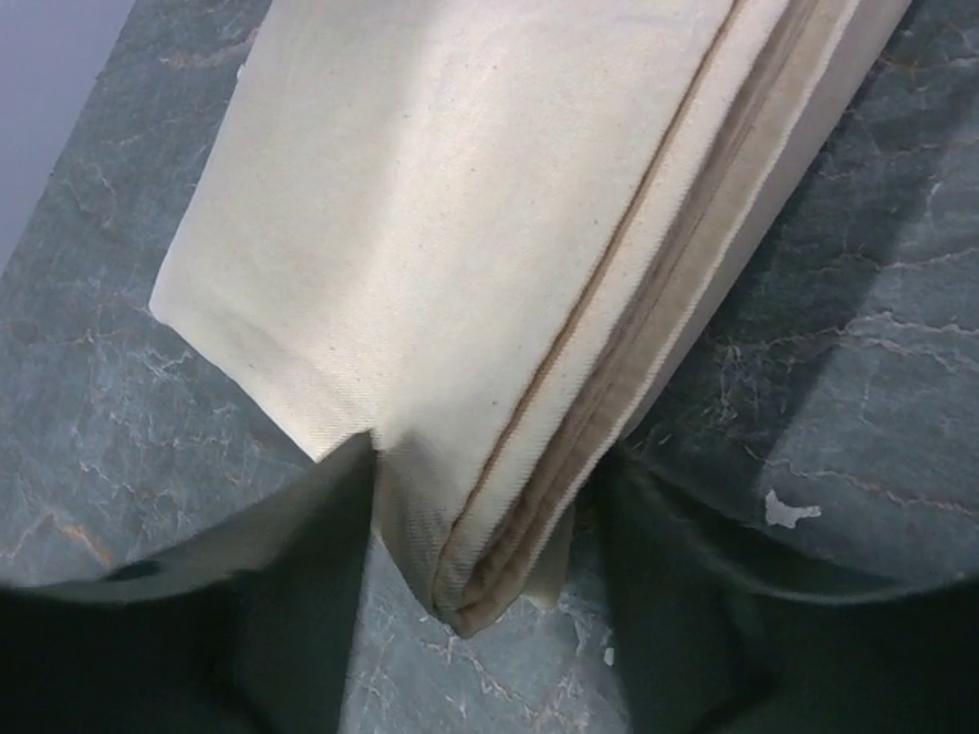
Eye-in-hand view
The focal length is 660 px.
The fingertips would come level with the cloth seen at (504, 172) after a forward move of 3.5 cm.
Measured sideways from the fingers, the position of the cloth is 0.5 cm to the right.
